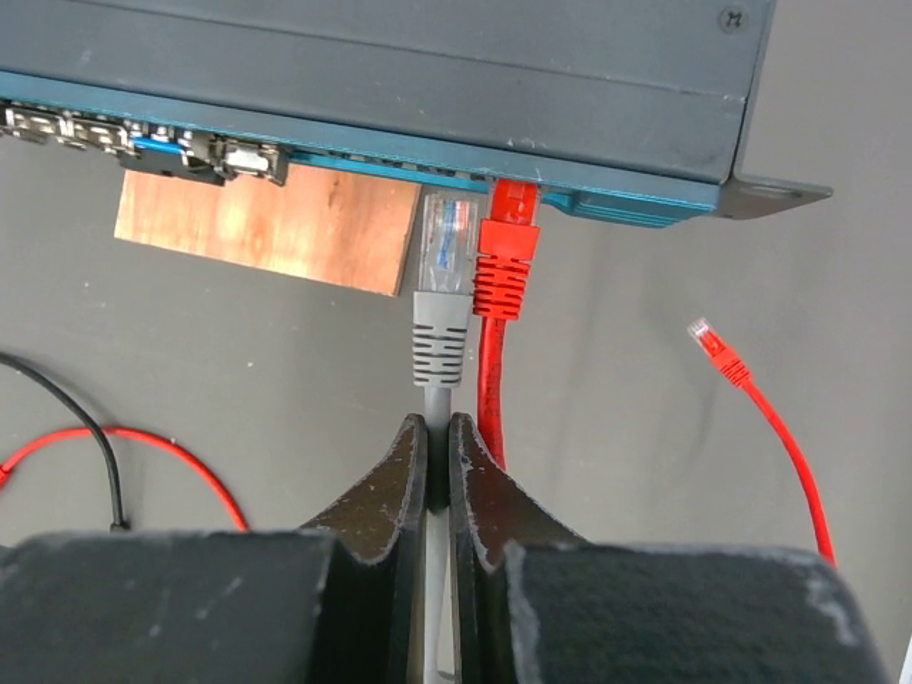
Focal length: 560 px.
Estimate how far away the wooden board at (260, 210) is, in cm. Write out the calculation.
Actual size ≈ 22.6 cm
Endpoints: (124, 182), (408, 241)
Apparent size = √((408 - 124)² + (241 - 182)²) = 290 px
Depth = focal length × actual size / apparent size = 560 × 22.6 / 290 = 43.6 cm
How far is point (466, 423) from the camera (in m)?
0.129
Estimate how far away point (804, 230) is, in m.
0.386
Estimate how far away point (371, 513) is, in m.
0.081
